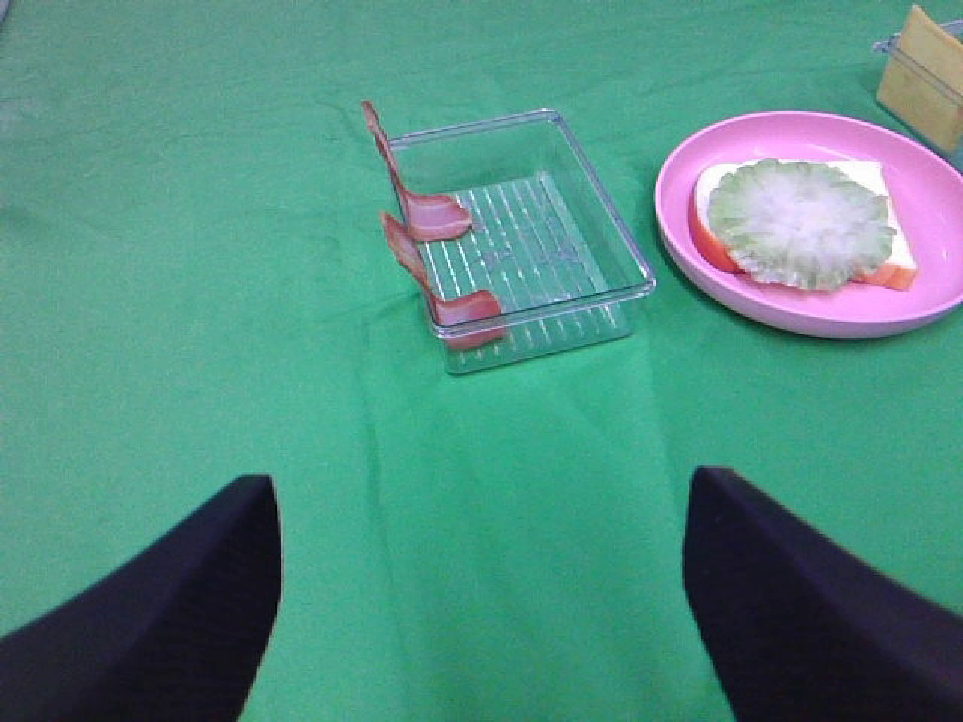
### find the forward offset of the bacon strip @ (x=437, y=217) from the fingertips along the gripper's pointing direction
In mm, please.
431 millimeters forward.

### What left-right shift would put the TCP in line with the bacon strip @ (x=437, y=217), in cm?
2.4 centimeters to the left.

